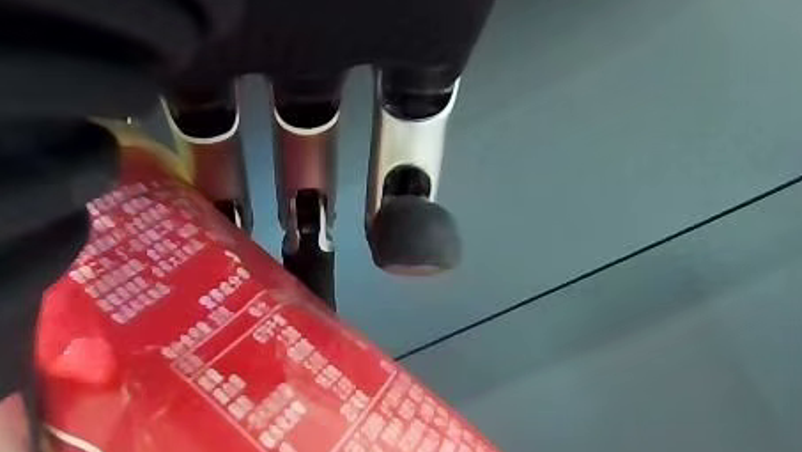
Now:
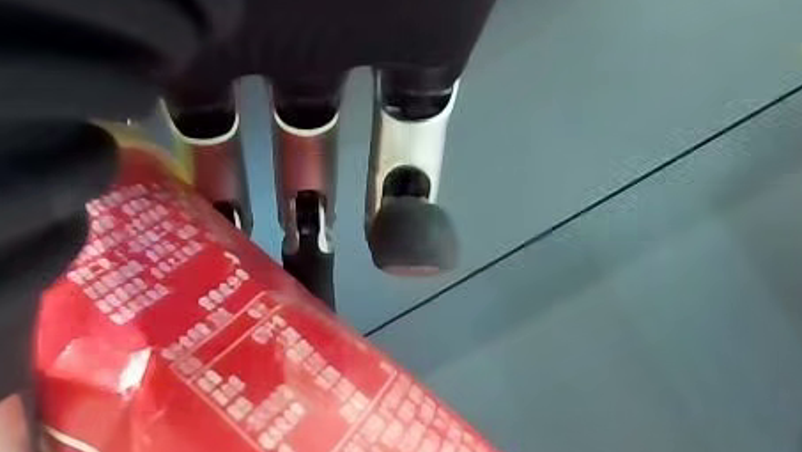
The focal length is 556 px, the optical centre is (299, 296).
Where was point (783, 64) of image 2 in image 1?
out of view
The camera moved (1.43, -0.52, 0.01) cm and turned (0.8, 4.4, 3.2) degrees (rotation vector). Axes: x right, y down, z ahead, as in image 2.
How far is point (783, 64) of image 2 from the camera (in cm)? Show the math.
In image 1: out of view, so can't triangulate
Depth: about 29.1 cm
